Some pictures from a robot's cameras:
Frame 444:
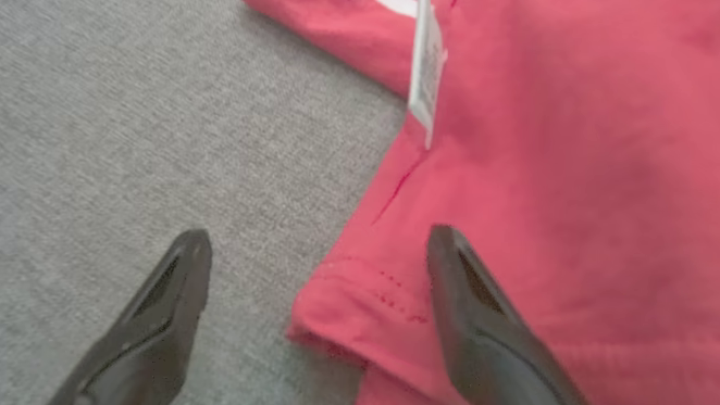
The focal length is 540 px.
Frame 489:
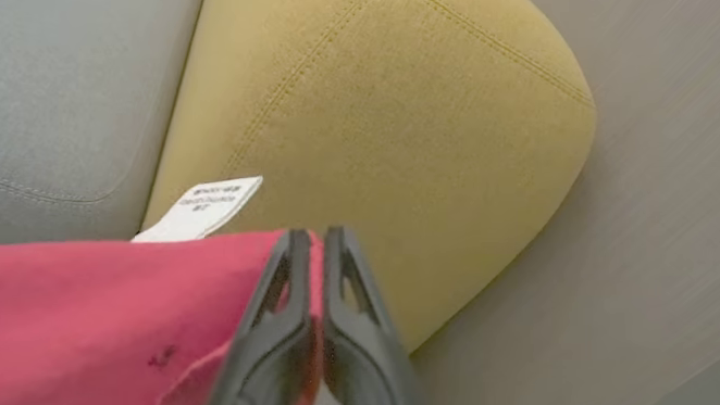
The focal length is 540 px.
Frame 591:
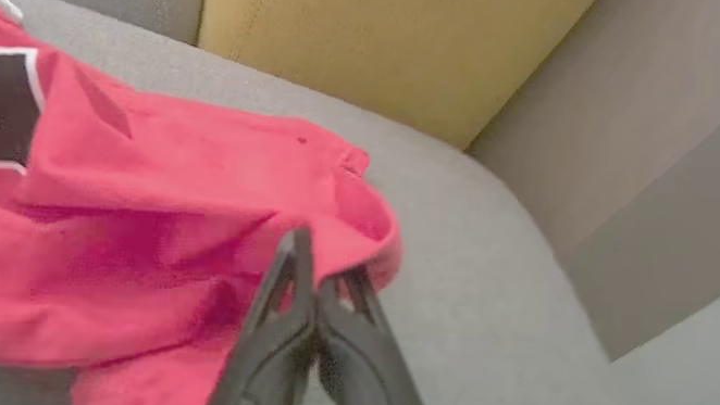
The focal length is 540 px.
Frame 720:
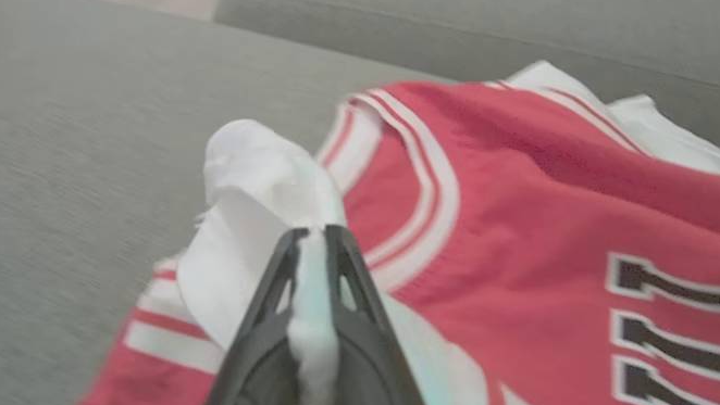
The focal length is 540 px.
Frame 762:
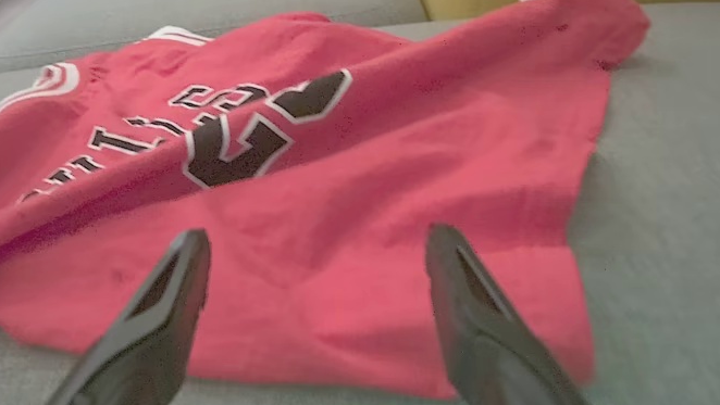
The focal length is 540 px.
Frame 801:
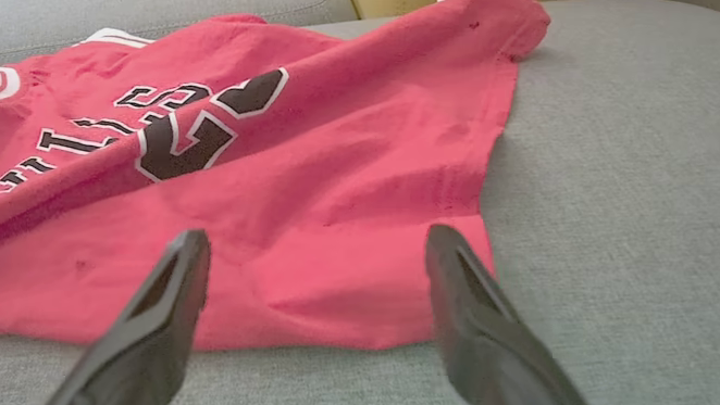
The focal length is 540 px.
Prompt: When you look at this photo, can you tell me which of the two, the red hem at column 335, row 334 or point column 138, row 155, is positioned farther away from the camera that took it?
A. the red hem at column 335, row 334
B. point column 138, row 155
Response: B

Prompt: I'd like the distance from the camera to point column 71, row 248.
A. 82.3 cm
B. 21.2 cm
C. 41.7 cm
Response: B

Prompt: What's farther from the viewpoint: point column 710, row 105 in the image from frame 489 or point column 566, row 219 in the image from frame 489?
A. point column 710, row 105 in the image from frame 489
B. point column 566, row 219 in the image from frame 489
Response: B

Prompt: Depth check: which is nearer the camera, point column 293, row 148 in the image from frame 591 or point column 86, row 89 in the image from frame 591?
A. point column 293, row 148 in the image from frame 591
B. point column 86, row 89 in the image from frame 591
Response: B

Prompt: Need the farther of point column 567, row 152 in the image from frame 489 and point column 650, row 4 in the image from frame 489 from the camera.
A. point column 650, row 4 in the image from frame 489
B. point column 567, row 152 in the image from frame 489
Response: A

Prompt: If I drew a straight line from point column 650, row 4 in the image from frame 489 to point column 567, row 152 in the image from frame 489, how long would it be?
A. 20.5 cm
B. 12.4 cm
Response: A

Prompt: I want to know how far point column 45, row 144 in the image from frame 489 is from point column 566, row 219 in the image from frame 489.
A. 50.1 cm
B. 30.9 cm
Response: A

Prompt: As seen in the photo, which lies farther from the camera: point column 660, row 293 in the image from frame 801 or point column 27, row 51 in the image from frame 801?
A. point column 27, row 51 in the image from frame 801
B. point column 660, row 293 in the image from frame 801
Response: A

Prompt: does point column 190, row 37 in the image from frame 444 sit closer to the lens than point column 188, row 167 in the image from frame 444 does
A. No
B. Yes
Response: A

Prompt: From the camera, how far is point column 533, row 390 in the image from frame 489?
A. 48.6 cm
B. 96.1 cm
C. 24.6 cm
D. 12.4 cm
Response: A

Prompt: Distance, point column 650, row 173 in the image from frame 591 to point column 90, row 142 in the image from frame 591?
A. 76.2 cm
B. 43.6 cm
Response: B

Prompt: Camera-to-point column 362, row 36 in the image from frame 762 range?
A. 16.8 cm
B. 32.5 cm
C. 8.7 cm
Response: B

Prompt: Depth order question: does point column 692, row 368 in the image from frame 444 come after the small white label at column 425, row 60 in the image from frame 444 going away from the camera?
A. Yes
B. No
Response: B

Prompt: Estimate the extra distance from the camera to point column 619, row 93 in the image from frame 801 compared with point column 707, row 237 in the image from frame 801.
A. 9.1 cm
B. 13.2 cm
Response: A

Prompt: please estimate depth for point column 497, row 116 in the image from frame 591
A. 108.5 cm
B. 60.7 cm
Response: B

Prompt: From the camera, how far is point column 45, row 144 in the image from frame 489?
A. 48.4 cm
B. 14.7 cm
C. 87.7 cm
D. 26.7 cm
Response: A

